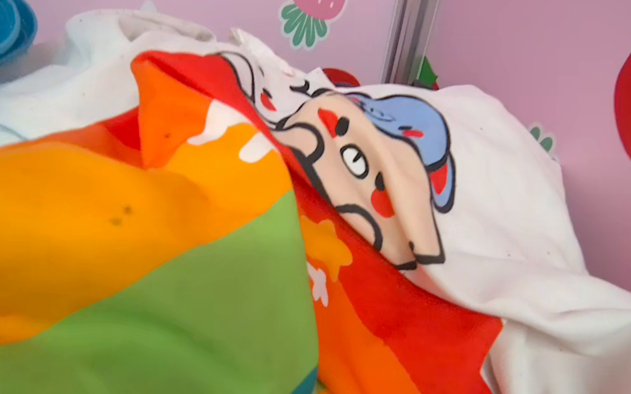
<question>Let me know the depth of the spot at pixel x=339, y=318. Use centimetres. No need to be exact.</question>
<answer>14 cm</answer>
<question>what is distance of the spot at pixel x=332, y=113 to the camera
Use centimetres. No need to be exact.</question>
<answer>17 cm</answer>
<question>Depth estimate for the spot at pixel x=604, y=387, please. Use centimetres. No need to be exact.</question>
<answer>13 cm</answer>
<question>Is the spot at pixel x=524, y=237 nearer the camera than the spot at pixel x=400, y=154 is?</question>
<answer>no</answer>
<question>What's the spatial distance between the spot at pixel x=280, y=215 and the spot at pixel x=400, y=154 in centimetres? No need to be exact.</question>
<answer>8 cm</answer>
